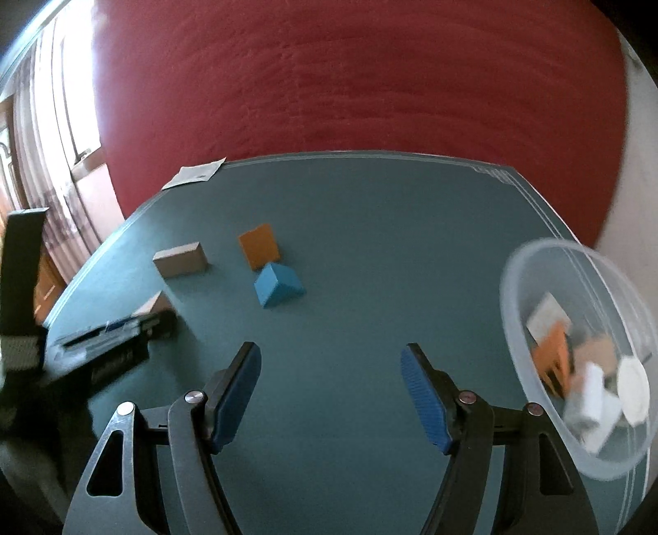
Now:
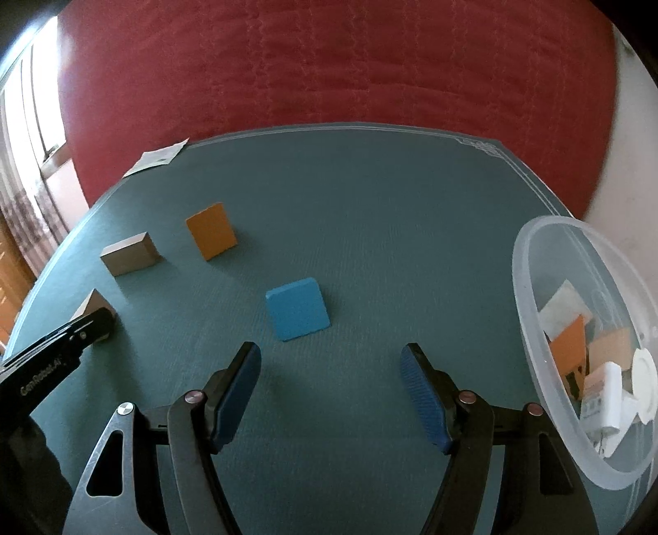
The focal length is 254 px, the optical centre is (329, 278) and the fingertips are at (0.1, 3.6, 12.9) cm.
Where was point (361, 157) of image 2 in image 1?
[385, 186]
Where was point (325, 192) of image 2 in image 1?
[353, 217]
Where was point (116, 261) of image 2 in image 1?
[168, 265]
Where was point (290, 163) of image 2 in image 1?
[322, 189]
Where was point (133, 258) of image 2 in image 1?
[185, 264]
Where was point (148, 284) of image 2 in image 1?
[200, 288]
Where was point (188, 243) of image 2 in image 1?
[237, 254]
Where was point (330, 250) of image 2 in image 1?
[354, 266]
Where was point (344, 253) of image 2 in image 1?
[364, 269]
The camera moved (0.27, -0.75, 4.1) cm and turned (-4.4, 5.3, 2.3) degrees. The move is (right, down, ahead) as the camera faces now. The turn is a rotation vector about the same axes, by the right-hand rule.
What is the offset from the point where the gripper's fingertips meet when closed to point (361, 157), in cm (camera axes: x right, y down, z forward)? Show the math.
Same point in image 1: (385, 186)
Lens distortion: small
With the camera's turn undone = (385, 186) rotated by (4.4, -5.3, -2.3) degrees = (358, 163)
Parallax in y = 163 - 157 = 6 px, too small to triangulate
Estimated depth ≈ 28.9 cm
Right of the camera ≈ 4.0 cm
Down from the camera ≈ -15.0 cm
Offset = (right, down, depth) - fingertips = (4.0, -15.0, 28.9) - (0.1, 3.6, 12.9) = (3.9, -18.6, 16.0) cm
Is that point where the fingertips would close? no
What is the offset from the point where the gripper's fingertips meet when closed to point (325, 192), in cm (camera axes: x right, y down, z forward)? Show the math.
Same point in image 1: (353, 217)
Lens distortion: small
With the camera's turn undone = (353, 217) rotated by (4.4, -5.3, -2.3) degrees = (327, 196)
Parallax in y = 196 - 192 = 4 px, too small to triangulate
Estimated depth ≈ 23.5 cm
Right of the camera ≈ -0.4 cm
Down from the camera ≈ -8.3 cm
Offset = (right, down, depth) - fingertips = (-0.4, -8.3, 23.5) - (0.1, 3.6, 12.9) = (-0.5, -11.9, 10.6) cm
Is that point where the fingertips would close? no
